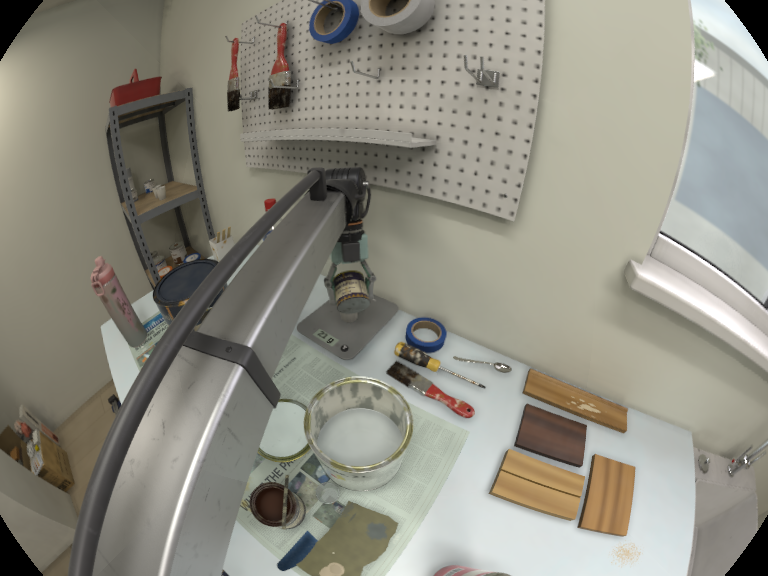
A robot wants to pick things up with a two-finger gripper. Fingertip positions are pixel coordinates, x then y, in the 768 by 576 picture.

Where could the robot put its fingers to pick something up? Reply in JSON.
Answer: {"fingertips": [[268, 480], [303, 524]]}

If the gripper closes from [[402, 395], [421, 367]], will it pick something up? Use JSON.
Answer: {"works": false, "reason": "blocked"}

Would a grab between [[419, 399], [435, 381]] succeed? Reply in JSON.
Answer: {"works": true}

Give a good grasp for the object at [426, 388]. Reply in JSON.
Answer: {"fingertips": [[422, 401], [437, 382]]}

